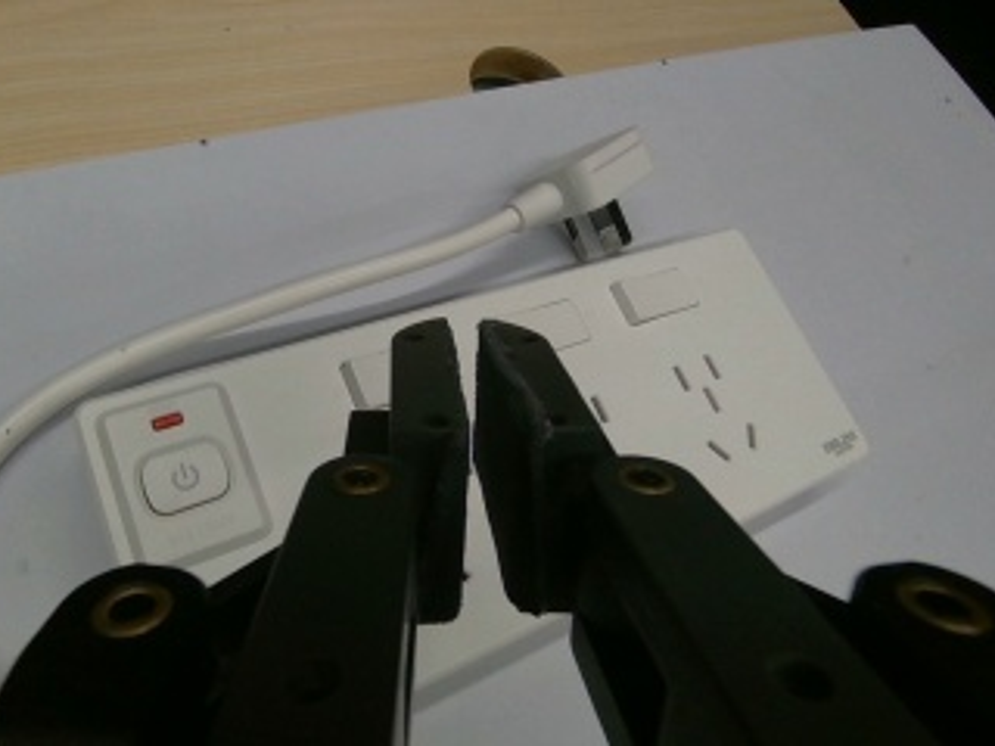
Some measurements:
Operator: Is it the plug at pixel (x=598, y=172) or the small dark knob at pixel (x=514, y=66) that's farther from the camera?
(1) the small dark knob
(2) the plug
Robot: (1) the small dark knob
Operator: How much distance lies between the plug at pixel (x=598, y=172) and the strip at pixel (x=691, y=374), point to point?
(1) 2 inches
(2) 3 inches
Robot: (2) 3 inches
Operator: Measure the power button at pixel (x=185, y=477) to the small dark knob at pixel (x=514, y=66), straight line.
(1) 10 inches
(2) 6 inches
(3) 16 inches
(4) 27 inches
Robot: (1) 10 inches
